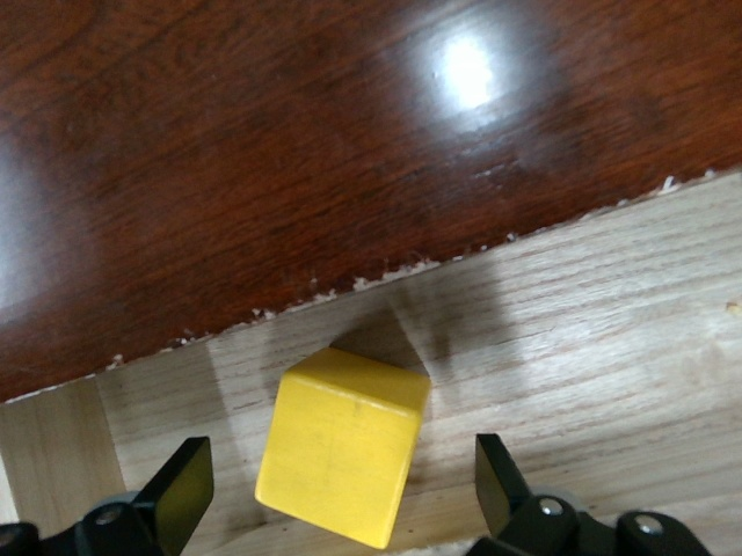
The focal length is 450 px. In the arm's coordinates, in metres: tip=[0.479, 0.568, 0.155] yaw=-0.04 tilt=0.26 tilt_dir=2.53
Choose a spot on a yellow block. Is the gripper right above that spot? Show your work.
Yellow block: at (346, 423)
Where the gripper would land: (344, 442)
Offset right in the picture ≈ 0.005 m
Offset up in the picture ≈ 0.011 m
Picture right, in the arm's axes = (cos(yaw), sin(yaw)) = (cos(-0.04), sin(-0.04)) = (0.999, -0.040)
Picture up, in the arm's axes = (-sin(yaw), cos(yaw)) = (0.040, 0.999)
Move = offset right × picture right + offset up × picture up = 0.005 × (0.999, -0.040) + 0.011 × (0.040, 0.999) = (0.005, 0.011) m
New position = tip + move = (0.479, 0.568) + (0.005, 0.011) = (0.484, 0.579) m
Distance to move = √(0.005² + 0.011²) = 0.012 m
Lined up (within 0.02 m)? 0.012 < 0.02, so yes
